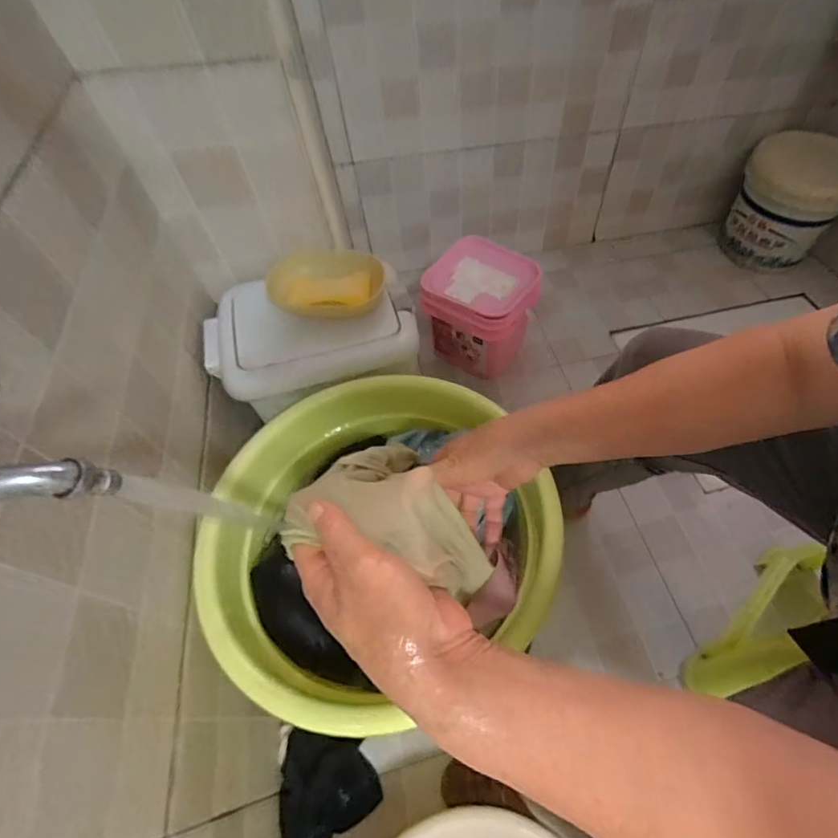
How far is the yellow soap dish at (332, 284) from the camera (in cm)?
60.7
